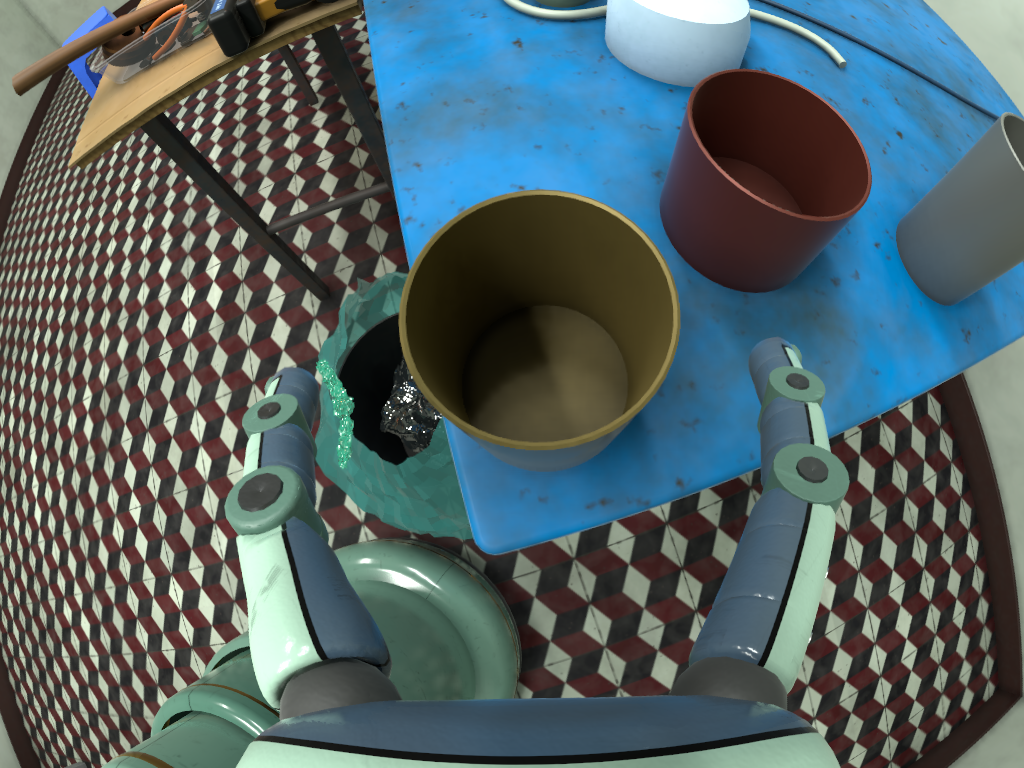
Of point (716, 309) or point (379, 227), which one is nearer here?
point (716, 309)

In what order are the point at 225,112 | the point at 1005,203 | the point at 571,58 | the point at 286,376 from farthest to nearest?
the point at 225,112
the point at 571,58
the point at 1005,203
the point at 286,376

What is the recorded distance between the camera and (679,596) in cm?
86.9

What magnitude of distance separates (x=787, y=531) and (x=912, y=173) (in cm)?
35.3

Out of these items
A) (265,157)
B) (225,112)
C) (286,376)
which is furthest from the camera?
(225,112)

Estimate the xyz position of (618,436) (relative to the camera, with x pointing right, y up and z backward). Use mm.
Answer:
(48, -23, -210)

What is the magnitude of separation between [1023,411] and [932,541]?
1.284 ft

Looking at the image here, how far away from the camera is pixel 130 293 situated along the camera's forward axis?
1.185m

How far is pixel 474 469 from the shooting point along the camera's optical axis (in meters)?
0.212

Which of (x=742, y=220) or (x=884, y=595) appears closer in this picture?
(x=742, y=220)

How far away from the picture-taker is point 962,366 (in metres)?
0.200

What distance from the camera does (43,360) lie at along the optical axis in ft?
3.868

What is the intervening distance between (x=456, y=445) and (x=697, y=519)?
836 mm

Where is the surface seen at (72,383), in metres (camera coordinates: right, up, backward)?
(-1.475, 0.002, -1.134)

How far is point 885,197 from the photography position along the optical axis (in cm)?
22.9

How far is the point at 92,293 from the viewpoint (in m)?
1.213

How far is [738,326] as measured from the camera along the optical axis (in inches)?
8.55

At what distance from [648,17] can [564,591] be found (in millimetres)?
924

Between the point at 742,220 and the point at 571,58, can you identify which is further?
the point at 571,58

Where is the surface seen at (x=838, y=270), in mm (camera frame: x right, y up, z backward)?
(182, 63, -220)

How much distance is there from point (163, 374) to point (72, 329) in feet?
2.014

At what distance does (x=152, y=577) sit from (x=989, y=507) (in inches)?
86.68

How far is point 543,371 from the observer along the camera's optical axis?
21.8 cm
